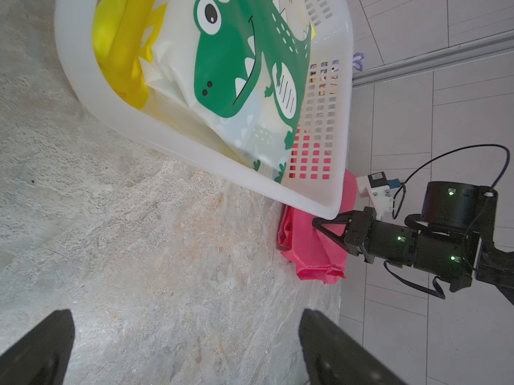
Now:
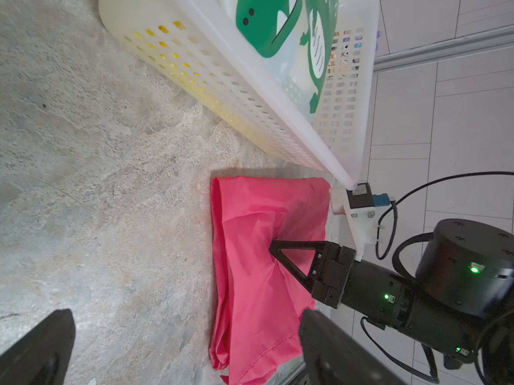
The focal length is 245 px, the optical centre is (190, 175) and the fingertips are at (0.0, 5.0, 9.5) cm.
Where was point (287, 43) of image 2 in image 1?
[249, 100]
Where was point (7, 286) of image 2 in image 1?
[5, 337]
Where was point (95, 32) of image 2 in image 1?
[76, 110]
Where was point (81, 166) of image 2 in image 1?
[67, 226]
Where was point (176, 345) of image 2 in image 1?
[166, 375]
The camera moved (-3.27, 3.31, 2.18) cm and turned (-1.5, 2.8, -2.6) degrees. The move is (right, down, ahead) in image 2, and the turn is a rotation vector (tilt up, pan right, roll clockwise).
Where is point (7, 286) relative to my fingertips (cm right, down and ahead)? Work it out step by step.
In image 1: (5, 337)
Lens distortion: small, but non-square pixels can throw off triangulation
Estimated depth ≈ 13.7 cm
Right of the camera ≈ -10.3 cm
Down from the camera ≈ 5.8 cm
From the fingertips = (right, down, depth) − fingertips = (-10.3, 5.8, 13.7) − (0.0, 5.0, 9.5) = (-10.3, 0.8, 4.2) cm
Between the fingers? no
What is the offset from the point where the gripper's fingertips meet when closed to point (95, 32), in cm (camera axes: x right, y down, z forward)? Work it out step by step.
In image 1: (76, 110)
Lens distortion: small
Corrected for the turn = (76, 110) rotated by (1.5, -2.8, 2.6) degrees = (63, 96)
Parallax in y = 96 − 32 = 64 px
Pixels from centre = 96 − 175 = -79 px
Depth = (focal length × move down − pixels from centre × move ahead) / parallax = (245 × 3.31 − (-79) × 2.18) / 64 = (810.95 − (-172.22)) / 64 = 983.17 / 64 = 15.4 cm
Right of the camera ≈ -6.0 cm
Down from the camera ≈ -8.5 cm
From the fingertips = (right, down, depth) − fingertips = (-6.0, -8.5, 15.4) − (0.0, 5.0, 9.5) = (-6.0, -13.5, 5.9) cm
Between the fingers? no
